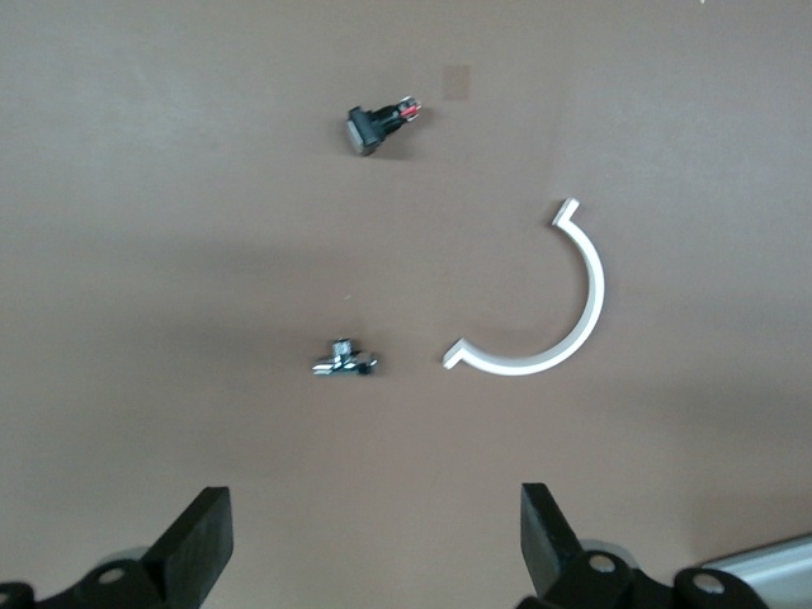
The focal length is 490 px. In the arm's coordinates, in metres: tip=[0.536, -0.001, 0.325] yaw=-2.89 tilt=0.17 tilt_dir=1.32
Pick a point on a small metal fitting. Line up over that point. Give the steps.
Small metal fitting: pixel (345, 360)
Spot straight below the gripper: (427, 293)
Error right in the picture: about -0.082 m
Error up in the picture: about -0.066 m
Picture right, in the arm's axes = (cos(yaw), sin(yaw)) = (cos(-2.89), sin(-2.89)) = (-0.969, -0.249)
Picture up, in the arm's axes = (-sin(yaw), cos(yaw)) = (0.249, -0.969)
Move = error right * picture right + error up * picture up = -0.082 * (-0.969, -0.249) + (-0.066) * (0.249, -0.969) = (0.063, 0.084) m
Target = tip + move = (0.536, -0.001) + (0.063, 0.084) = (0.599, 0.083) m
Length of the move = sqrt(0.063^2 + 0.084^2) = 0.105 m
Lined up before moving (within 0.02 m)? 0.105 >= 0.02, so no
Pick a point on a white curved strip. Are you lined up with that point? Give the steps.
White curved strip: pixel (463, 352)
Spot straight below the gripper: (427, 293)
Error right in the picture: about 0.036 m
Error up in the picture: about -0.056 m
Picture right, in the arm's axes = (cos(yaw), sin(yaw)) = (cos(-2.89), sin(-2.89)) = (-0.969, -0.249)
Picture up, in the arm's axes = (-sin(yaw), cos(yaw)) = (0.249, -0.969)
Move = error right * picture right + error up * picture up = 0.036 * (-0.969, -0.249) + (-0.056) * (0.249, -0.969) = (-0.049, 0.045) m
Target = tip + move = (0.536, -0.001) + (-0.049, 0.045) = (0.487, 0.044) m
Length of the move = sqrt((-0.049)^2 + 0.045^2) = 0.067 m
Lined up (within 0.02 m)? 0.067 >= 0.02, so no
